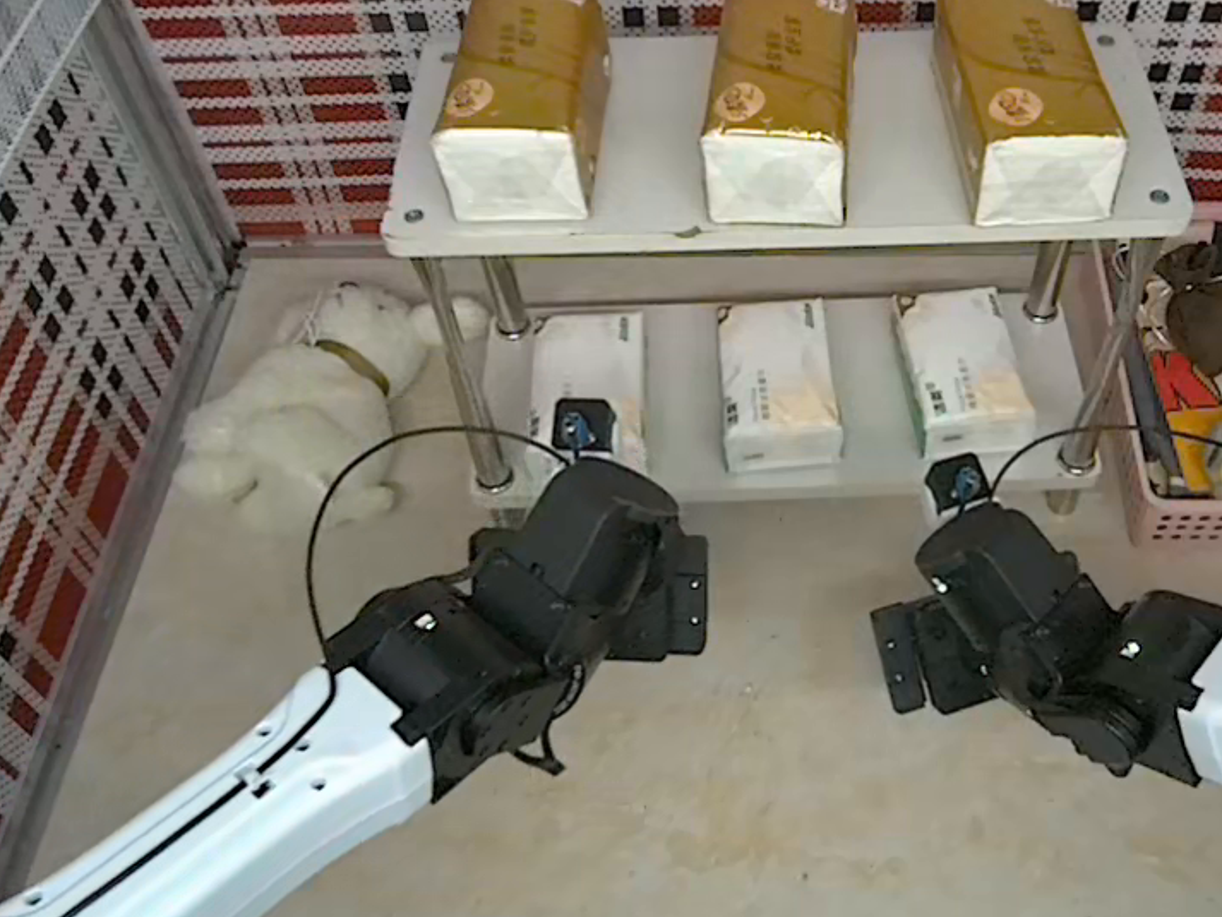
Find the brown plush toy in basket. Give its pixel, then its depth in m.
(1214, 323), 1.044 m
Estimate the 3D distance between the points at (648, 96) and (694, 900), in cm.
54.3
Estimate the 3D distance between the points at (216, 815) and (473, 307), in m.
0.662
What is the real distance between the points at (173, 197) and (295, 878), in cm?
85.6
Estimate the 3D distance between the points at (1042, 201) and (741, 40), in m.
0.210
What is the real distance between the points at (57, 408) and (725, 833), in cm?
62.8
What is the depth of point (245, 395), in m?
0.988
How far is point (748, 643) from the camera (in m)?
0.971
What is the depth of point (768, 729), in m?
0.927
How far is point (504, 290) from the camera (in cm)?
104.7
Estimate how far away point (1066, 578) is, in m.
0.652
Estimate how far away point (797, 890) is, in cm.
85.3
